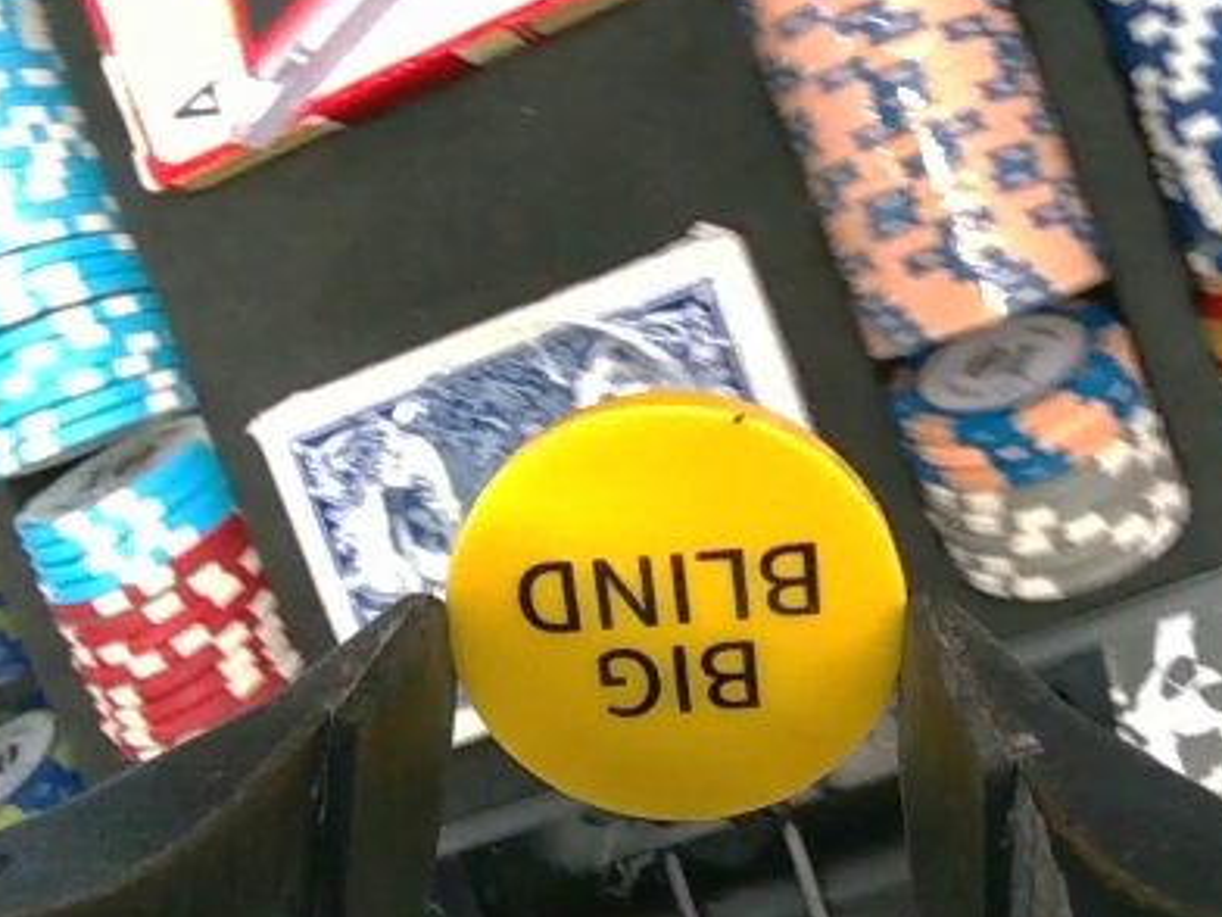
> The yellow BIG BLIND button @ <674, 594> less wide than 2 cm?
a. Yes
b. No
b. No
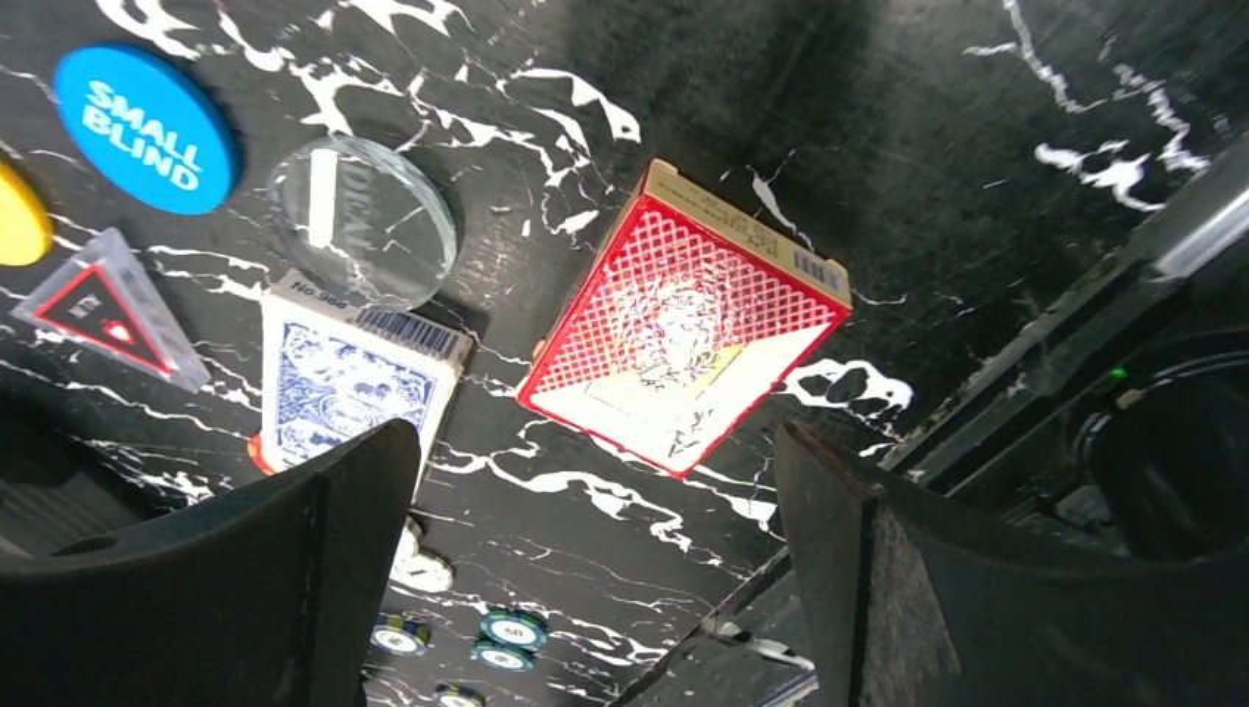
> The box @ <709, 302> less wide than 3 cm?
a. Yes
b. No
b. No
